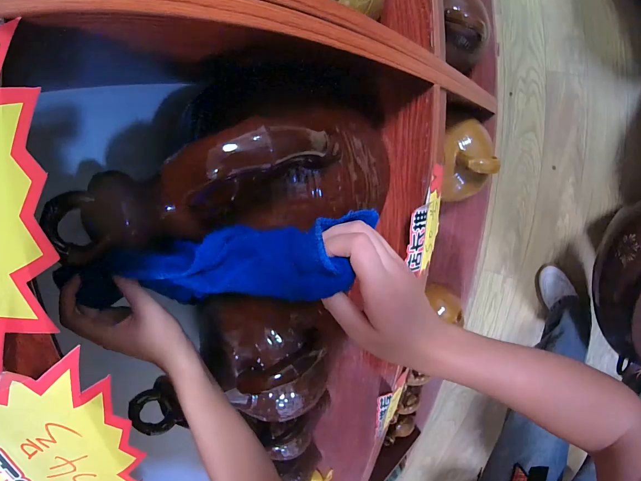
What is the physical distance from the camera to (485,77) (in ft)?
2.418

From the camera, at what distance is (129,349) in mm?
244

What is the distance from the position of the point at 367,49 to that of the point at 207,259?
222 mm

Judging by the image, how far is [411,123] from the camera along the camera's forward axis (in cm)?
41.9

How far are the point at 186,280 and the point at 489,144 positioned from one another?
71.0cm

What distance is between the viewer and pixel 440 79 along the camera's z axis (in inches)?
15.50

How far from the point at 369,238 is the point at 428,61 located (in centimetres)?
26.6

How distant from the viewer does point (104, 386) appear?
0.146 m

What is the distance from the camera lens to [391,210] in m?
0.476

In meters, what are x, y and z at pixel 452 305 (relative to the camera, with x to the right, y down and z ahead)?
(0.377, 0.185, 0.904)

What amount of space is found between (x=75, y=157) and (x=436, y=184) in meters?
0.467

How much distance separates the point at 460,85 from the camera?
1.507 feet

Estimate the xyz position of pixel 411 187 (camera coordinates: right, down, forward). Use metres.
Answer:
(0.125, -0.071, 0.446)

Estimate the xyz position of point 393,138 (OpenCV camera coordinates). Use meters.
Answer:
(0.101, -0.137, 0.441)

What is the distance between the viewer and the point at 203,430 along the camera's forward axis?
0.901 feet

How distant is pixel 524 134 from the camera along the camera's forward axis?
28.82 inches
